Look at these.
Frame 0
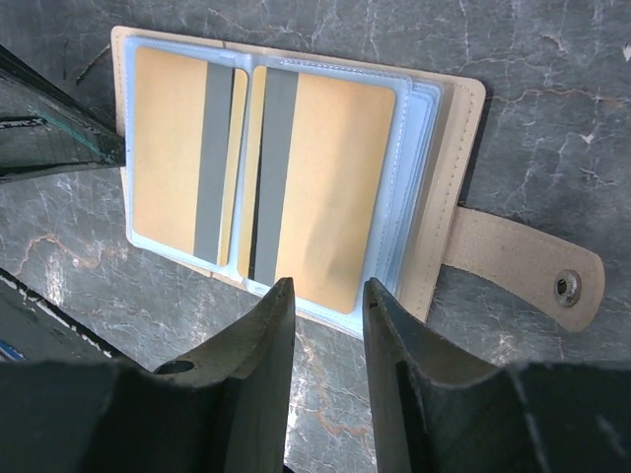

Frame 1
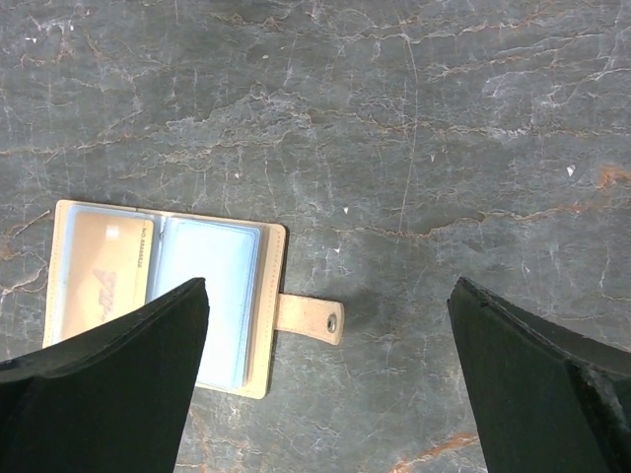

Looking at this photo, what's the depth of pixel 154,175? 28.1 cm.
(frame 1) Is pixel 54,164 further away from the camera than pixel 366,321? Yes.
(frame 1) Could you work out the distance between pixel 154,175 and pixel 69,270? 8.2 cm.
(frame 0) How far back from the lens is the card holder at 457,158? 13.6 cm.
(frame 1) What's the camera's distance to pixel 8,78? 31.5 cm.
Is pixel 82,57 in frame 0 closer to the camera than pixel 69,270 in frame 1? Yes.
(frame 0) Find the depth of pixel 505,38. 12.6 cm.
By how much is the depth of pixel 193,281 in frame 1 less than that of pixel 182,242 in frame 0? 6.0 cm.
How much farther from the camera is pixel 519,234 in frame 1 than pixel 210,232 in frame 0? 3.4 cm.
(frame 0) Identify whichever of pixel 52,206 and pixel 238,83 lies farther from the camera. Pixel 52,206.
